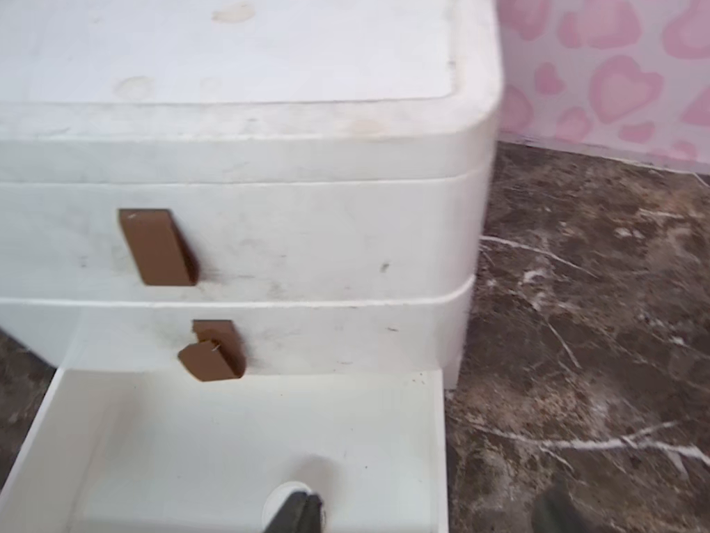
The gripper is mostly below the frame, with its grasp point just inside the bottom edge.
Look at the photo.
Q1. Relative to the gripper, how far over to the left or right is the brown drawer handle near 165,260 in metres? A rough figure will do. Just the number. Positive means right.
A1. -0.10

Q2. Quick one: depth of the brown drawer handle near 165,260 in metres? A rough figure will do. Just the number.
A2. 0.19

